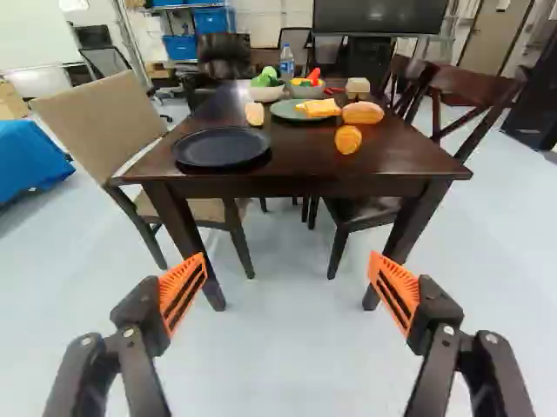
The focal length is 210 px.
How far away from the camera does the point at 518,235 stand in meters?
1.215

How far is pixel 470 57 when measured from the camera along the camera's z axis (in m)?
3.580

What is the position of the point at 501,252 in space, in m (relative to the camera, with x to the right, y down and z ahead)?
(1.186, 0.201, 1.126)

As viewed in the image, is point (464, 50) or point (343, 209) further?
point (464, 50)

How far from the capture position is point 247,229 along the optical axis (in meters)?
1.257

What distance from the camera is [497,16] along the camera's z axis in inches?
125.45

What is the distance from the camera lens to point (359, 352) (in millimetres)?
788

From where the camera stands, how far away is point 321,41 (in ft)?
10.720

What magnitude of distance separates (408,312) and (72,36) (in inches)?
214.67

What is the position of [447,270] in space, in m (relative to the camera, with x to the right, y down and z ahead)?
(0.809, 0.275, 1.038)

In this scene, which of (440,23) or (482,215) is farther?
(440,23)

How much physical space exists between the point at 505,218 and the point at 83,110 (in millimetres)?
2208

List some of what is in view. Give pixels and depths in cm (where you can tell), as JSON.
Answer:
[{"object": "green plate", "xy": [282, 111], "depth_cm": 76.5}, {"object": "beige-backed armchair", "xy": [100, 117], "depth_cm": 69.5}, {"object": "empty plate", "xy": [223, 148], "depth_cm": 54.4}, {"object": "croissant", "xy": [348, 139], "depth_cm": 51.4}, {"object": "clear bottle", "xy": [285, 64]}, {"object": "oblong bun", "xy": [364, 113], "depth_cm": 66.9}]

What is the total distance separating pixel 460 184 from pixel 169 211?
2.023 metres

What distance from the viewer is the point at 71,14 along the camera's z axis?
3121mm

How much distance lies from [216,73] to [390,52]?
2.485 meters

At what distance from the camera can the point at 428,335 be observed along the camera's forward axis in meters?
0.109

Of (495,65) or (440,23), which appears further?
(495,65)
